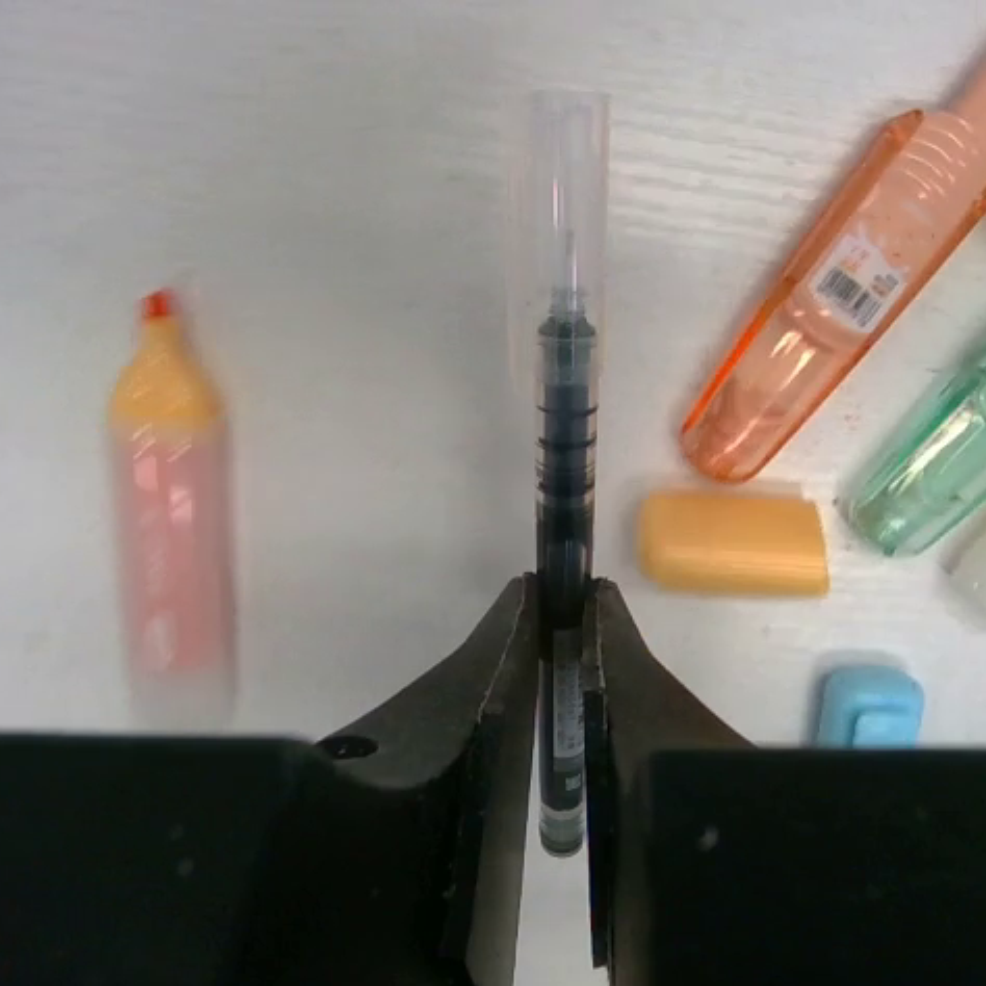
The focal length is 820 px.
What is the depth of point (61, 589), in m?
0.197
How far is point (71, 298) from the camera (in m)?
0.178
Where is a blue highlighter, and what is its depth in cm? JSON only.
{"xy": [870, 702], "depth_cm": 19.2}
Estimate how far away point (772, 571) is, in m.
0.175
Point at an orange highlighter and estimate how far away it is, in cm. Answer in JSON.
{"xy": [920, 188], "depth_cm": 16.1}
